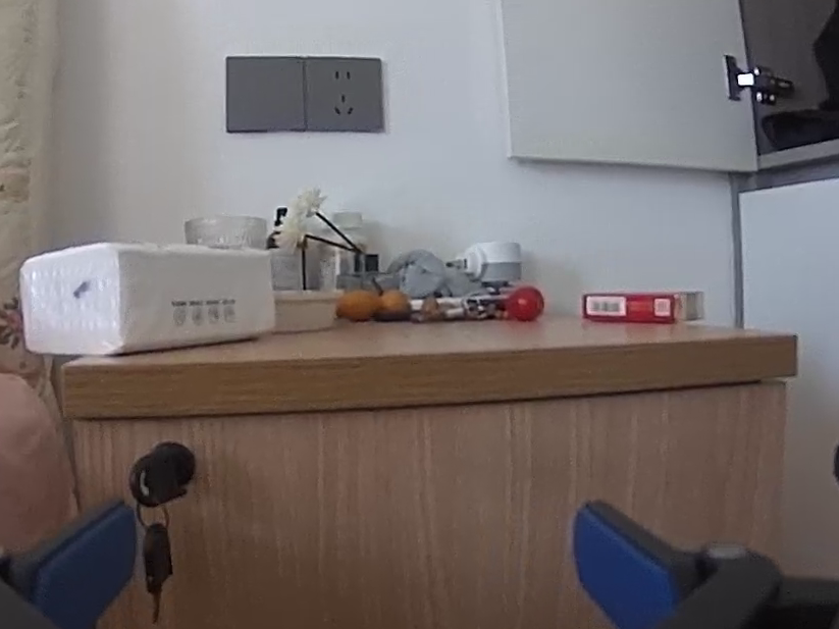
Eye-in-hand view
**Question:** If a depth map placed the wall socket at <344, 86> at the distance where the key at <156, 540> really is, would the mapped distance for the wall socket be too high or too low?
**Answer:** too low

**Question:** If you cut the photo vertically between the key at <156, 540> and the wall socket, would the wall socket be on the right-hand piece?
**Answer:** yes

**Question:** From the camera's view, does putting your hand on the left side of the key at <156, 540> and pushing move the key at <156, 540> toward the wall socket?
**Answer:** yes

